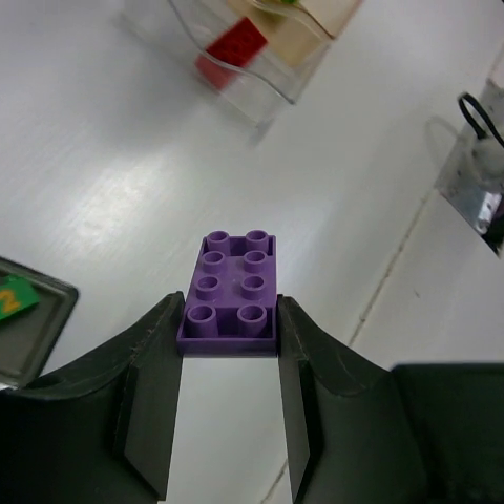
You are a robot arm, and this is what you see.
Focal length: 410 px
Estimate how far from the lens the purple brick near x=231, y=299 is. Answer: 14.0 cm
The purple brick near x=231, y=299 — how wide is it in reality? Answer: 3.0 cm
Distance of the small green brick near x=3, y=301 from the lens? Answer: 25.7 cm
